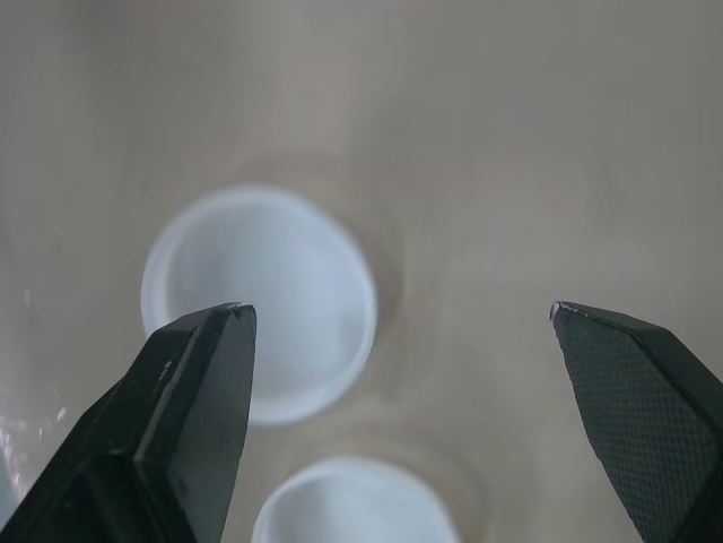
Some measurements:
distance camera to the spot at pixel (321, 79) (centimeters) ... 13
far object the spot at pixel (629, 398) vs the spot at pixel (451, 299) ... spot at pixel (451, 299)
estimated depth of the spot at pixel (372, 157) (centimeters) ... 13
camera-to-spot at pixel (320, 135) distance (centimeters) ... 13
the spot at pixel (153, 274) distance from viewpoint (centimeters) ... 13
